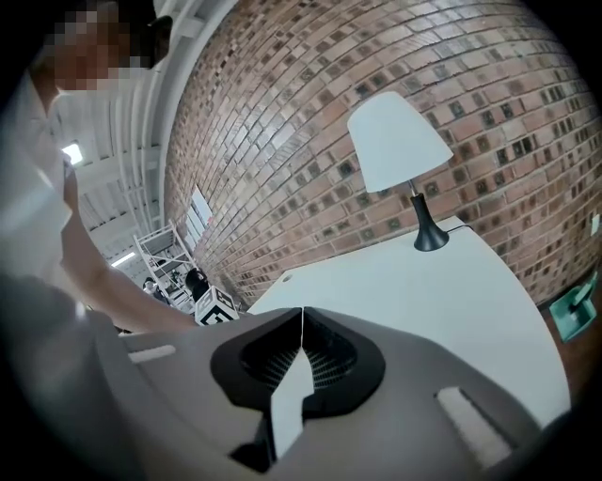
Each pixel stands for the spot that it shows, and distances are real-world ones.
The point at <301, 312> lies at a distance from the point at <323, 111> of about 0.563 m.
In this image, the depth of the point at <359, 239> is roughly 0.521 m.
The point at <315, 208> lies at roughly 0.559 m from the camera.
The distance from the camera to the point at <301, 312> is 0.099 m.
The point at <324, 160> lies at a distance from the point at <315, 208> of about 0.186 m.
